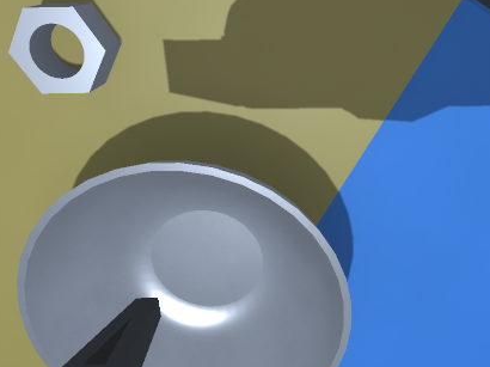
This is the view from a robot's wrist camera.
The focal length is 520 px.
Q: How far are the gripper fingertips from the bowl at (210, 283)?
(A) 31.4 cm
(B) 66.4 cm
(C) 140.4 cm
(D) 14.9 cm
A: D
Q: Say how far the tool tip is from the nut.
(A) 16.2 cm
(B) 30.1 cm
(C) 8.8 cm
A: A
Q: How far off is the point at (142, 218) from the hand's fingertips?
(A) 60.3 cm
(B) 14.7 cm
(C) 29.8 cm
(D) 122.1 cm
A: B
